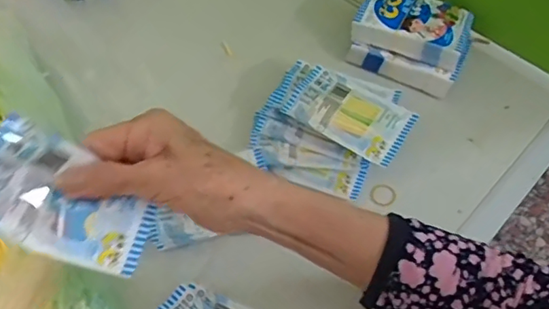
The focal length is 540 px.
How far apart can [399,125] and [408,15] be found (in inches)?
4.83

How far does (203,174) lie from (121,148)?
0.06 m

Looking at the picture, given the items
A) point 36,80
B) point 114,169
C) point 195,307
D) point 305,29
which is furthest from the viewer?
point 305,29

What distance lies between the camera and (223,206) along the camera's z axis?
1.067 ft

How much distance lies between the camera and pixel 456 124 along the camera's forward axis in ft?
1.65

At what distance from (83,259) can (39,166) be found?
59 millimetres

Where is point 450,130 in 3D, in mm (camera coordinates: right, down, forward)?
(164, -23, 496)

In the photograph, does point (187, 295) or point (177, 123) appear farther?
point (187, 295)

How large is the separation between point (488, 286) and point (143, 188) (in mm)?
223

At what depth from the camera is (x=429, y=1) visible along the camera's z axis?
1.746 ft

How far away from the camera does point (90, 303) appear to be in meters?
0.39

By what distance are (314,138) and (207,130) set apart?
0.10 meters

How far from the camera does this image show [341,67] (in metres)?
0.55

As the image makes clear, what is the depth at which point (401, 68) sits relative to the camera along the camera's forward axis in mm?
518

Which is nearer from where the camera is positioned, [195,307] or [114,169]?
[114,169]

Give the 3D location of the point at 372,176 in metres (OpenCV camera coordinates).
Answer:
(0.086, 0.020, 0.469)

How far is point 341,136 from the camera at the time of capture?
1.505 feet

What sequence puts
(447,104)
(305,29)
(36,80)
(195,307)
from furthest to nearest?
(305,29) > (447,104) > (36,80) > (195,307)

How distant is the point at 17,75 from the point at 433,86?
37.2 centimetres

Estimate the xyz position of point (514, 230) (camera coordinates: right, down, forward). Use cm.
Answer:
(45.1, 14.3, 99.6)

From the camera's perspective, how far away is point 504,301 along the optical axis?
1.101 ft

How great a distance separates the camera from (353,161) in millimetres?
468

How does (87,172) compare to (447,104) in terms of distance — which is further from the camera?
(447,104)
